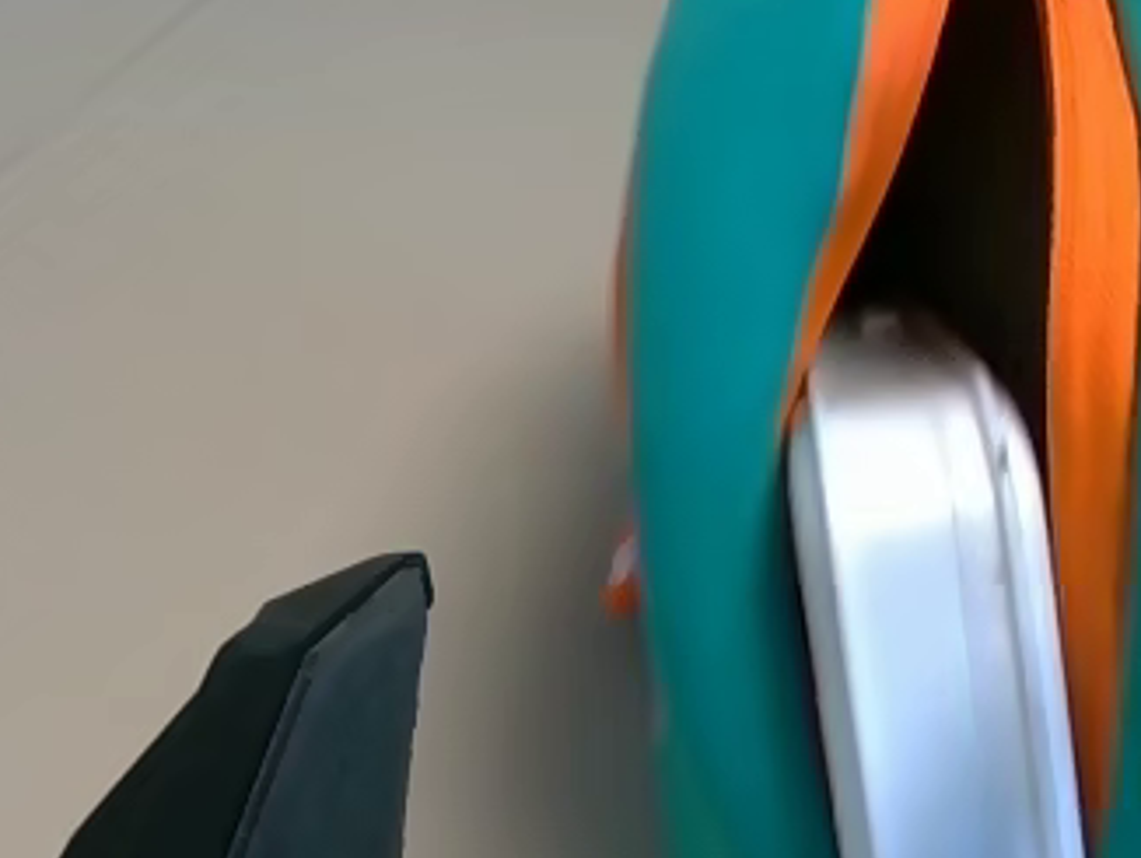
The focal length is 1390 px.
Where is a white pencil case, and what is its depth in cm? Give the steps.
Pixel: (936, 667)
Edges: (815, 701), (1062, 672)
Apparent span = √((1062 − 815)² + (701 − 672)²) = 249 px
Actual span ≈ 2.9 cm
Depth = focal length × actual span / apparent span = 1390 × 2.9 / 249 = 16.2 cm
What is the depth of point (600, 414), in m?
0.456
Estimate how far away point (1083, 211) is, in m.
0.153
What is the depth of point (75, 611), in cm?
37.5
